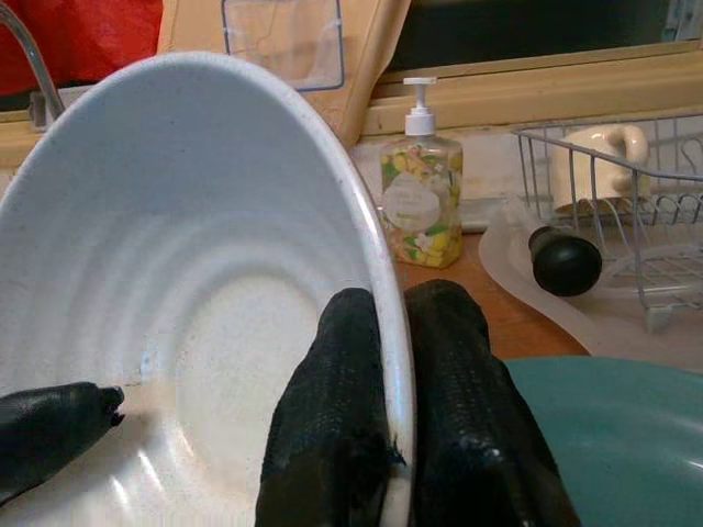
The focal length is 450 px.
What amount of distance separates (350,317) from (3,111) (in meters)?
0.829

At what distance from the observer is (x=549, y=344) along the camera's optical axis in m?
0.316

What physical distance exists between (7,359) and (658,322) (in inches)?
14.19

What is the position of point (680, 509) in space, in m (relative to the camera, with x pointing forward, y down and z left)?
(0.185, 0.106, -0.138)

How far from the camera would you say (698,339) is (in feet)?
0.930

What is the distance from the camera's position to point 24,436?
0.132 m

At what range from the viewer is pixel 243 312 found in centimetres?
14.7

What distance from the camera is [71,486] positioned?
0.488 ft

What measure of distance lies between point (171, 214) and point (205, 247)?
0.017 m

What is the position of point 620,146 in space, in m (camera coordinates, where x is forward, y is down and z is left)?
(0.411, -0.105, -0.252)

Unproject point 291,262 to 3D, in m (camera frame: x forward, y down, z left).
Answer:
(0.133, 0.001, 0.018)

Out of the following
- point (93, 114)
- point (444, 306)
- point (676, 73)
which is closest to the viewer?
point (444, 306)

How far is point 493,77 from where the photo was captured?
0.561 meters

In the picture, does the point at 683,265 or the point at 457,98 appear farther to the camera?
the point at 457,98

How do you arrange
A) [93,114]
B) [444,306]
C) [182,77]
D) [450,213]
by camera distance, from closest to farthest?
1. [444,306]
2. [182,77]
3. [93,114]
4. [450,213]

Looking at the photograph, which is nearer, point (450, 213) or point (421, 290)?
point (421, 290)

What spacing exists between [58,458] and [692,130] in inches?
25.33

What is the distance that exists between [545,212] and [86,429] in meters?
0.466

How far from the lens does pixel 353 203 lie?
2.73 inches

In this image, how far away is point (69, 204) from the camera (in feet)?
0.499

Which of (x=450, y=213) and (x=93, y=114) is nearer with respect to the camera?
(x=93, y=114)

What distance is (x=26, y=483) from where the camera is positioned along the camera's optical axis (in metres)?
0.137

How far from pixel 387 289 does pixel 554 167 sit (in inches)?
17.34
